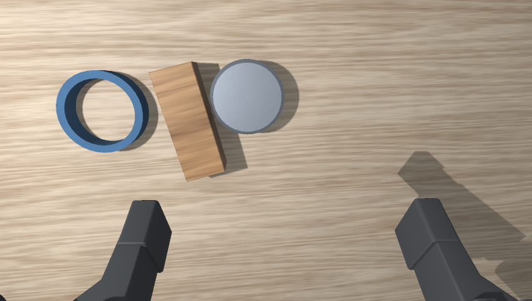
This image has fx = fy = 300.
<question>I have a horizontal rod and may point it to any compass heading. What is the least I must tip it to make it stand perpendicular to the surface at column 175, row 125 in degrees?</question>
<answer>about 90 deg</answer>
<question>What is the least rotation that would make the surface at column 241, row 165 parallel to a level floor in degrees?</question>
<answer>about 0 deg</answer>
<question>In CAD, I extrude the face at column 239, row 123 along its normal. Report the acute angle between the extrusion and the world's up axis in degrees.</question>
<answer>about 0 deg</answer>
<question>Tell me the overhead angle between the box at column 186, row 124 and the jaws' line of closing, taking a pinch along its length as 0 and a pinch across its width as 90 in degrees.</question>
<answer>about 76 deg</answer>
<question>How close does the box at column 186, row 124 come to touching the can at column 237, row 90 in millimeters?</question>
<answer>about 5 millimetres</answer>
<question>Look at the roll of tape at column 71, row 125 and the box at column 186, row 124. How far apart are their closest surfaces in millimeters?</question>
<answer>about 25 millimetres</answer>
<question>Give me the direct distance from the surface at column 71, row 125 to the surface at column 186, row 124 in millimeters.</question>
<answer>about 135 millimetres</answer>
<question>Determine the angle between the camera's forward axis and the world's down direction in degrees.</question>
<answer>about 16 deg</answer>
